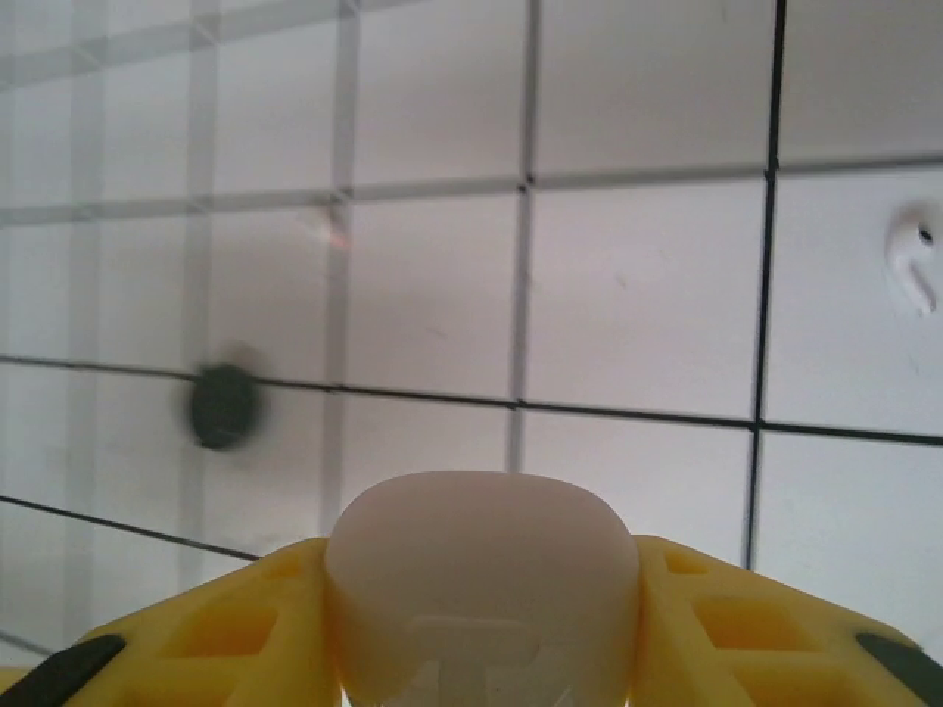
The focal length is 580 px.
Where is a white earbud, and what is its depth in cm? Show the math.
Location: (911, 236)
Edge pixels: (908, 219), (912, 303)
Size in pixels = sqrt((912 - 908)^2 + (303 - 219)^2) = 84 px
Real size ≈ 3.0 cm
Depth = focal length * real size / size in pixels = 580 * 3.0 / 84 = 20.7 cm
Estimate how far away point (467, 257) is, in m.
0.27
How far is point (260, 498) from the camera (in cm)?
32.4
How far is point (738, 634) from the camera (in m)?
0.07
